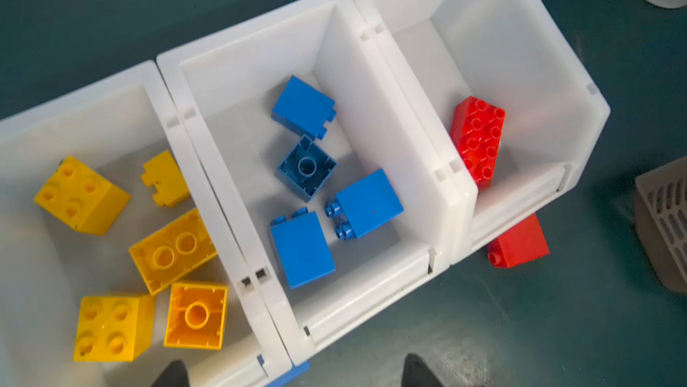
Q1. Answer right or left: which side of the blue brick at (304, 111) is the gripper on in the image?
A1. left

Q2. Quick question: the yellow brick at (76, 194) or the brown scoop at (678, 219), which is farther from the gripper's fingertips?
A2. brown scoop

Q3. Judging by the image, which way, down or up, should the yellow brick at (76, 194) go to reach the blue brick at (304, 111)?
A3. up

